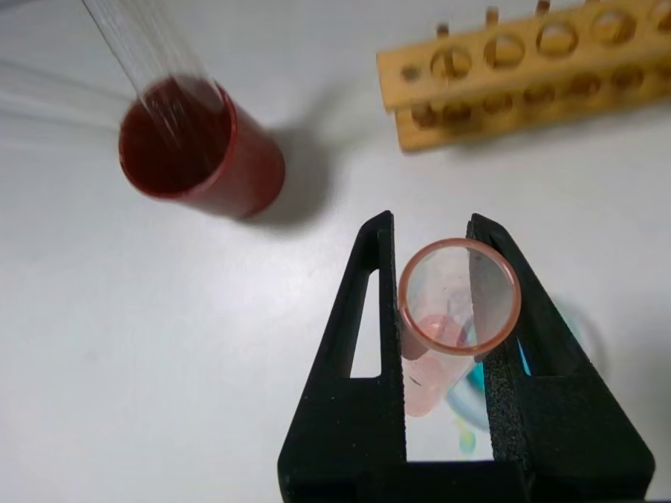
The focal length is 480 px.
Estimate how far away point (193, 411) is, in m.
0.364
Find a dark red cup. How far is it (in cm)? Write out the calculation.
Location: (216, 174)
Opposite edges: (121, 125), (285, 167)
Size in the image = √((285 - 121)² + (167 - 125)²) = 169 px
Physical size ≈ 11.1 cm
Distance = focal length × physical size / size in the image = 480 × 11.1 / 169 = 31.5 cm
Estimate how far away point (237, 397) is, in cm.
35.9
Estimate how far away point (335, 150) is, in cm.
37.6
